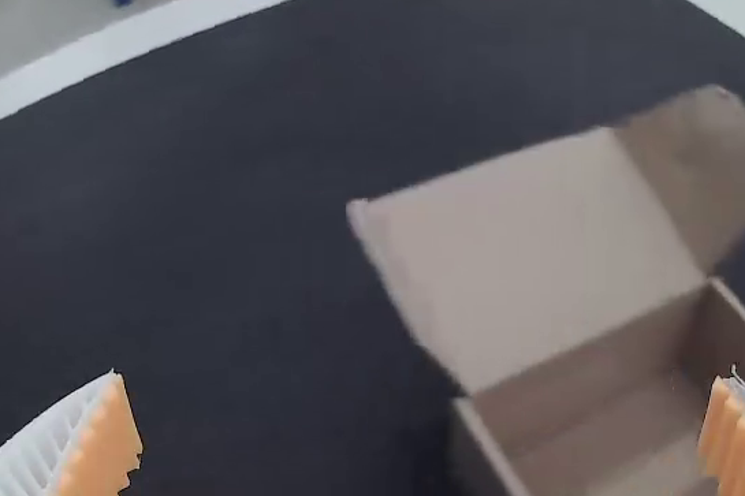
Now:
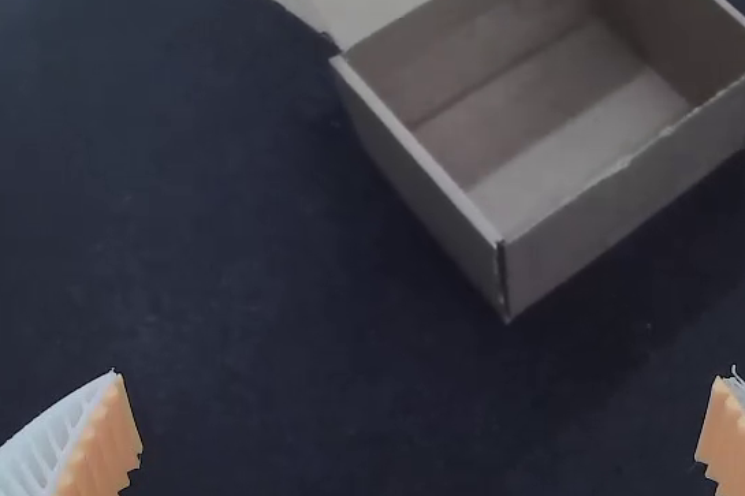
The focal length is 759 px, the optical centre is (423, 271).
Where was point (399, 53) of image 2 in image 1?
[515, 398]
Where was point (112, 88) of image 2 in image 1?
[216, 352]
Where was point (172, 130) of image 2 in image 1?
[277, 413]
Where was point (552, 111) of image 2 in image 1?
[632, 454]
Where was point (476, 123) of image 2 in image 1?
[564, 459]
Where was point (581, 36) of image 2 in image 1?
[664, 382]
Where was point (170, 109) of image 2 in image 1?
[276, 392]
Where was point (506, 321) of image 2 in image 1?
out of view
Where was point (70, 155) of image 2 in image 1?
[168, 407]
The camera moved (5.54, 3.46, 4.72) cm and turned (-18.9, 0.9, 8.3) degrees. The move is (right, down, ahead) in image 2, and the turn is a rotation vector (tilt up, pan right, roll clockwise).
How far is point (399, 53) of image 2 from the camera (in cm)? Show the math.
In image 1: (515, 398)
Lens distortion: too large to triangulate
Depth by eye ≈ 36.2 cm
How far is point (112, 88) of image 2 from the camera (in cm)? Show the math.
In image 1: (216, 352)
Lens distortion: too large to triangulate
Depth by eye ≈ 46.7 cm
